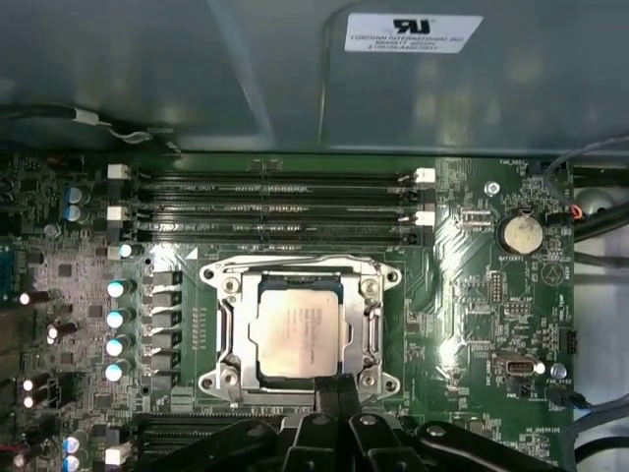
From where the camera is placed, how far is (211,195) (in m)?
0.200

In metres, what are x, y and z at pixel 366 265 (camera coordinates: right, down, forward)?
(0.027, 0.013, 0.198)

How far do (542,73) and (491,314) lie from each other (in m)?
0.127

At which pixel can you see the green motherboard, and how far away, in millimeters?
(472, 296), 202 millimeters

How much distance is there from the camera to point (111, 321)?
0.626ft

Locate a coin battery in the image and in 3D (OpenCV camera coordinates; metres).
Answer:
[520,233], at (0.105, -0.003, 0.197)

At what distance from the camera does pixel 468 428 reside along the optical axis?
199 mm

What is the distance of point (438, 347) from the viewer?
0.201 m

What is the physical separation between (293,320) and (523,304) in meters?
0.120

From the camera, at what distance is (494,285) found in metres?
0.202

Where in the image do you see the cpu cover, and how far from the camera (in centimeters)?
(371, 300), 19.5 centimeters

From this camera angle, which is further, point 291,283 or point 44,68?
point 291,283

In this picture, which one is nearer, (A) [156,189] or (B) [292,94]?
(B) [292,94]

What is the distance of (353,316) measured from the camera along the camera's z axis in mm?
193

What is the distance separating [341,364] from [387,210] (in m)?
0.080

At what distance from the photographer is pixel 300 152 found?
0.203 m

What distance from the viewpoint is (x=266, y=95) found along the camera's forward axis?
0.133m

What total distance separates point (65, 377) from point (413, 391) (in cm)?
17.6

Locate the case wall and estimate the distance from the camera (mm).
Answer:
(296, 69), 113 mm

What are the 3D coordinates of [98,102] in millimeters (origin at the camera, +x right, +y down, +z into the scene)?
(-80, -52, 145)
